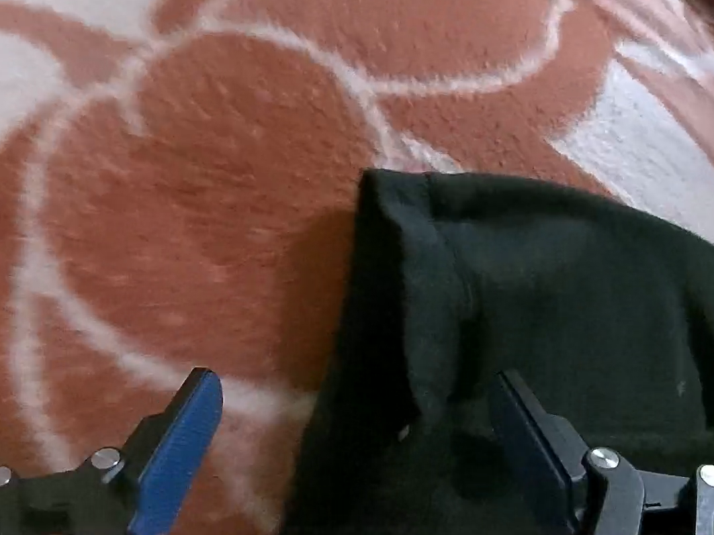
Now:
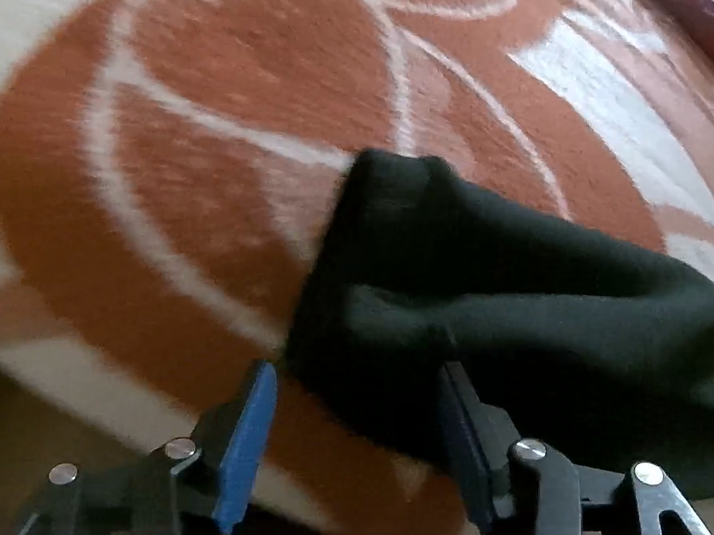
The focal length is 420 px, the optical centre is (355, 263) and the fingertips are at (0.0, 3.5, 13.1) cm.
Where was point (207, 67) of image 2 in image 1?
[134, 263]
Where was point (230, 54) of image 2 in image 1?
[163, 234]
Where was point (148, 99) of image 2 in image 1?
[68, 325]
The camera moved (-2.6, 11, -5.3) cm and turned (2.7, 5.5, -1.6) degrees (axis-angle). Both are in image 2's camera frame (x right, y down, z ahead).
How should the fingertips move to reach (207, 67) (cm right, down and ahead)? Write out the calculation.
Match in image 1: (134, 263)
Lens distortion: too large to triangulate
Estimated depth ≈ 19.9 cm
Right of the camera ≈ -8.0 cm
Down from the camera ≈ -10.6 cm
From the fingertips = (right, down, depth) − fingertips = (-8.0, -10.6, 19.9) − (0.0, 3.5, 13.1) = (-8.0, -14.1, 6.8) cm
Between the fingers? no
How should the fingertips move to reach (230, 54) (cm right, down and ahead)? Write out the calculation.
Match in image 1: (163, 234)
Lens distortion: too large to triangulate
Estimated depth ≈ 20.7 cm
Right of the camera ≈ -7.0 cm
Down from the camera ≈ -11.7 cm
From the fingertips = (right, down, depth) − fingertips = (-7.0, -11.7, 20.7) − (0.0, 3.5, 13.1) = (-7.0, -15.2, 7.6) cm
Between the fingers? no
